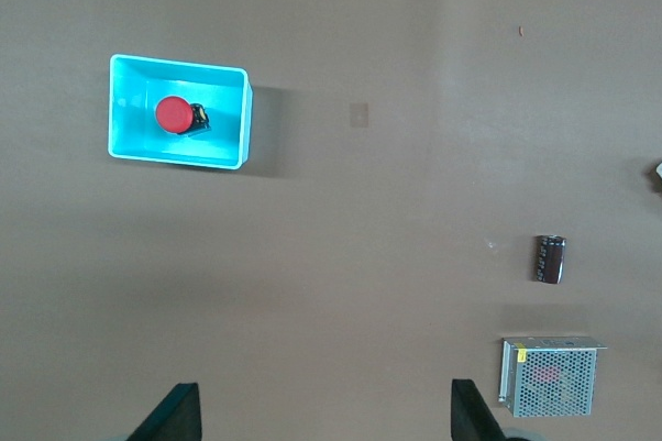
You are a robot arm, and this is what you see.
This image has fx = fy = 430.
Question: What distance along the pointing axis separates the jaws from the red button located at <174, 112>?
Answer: Around 12in to go.

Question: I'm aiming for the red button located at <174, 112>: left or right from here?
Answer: The red button located at <174, 112>? left.

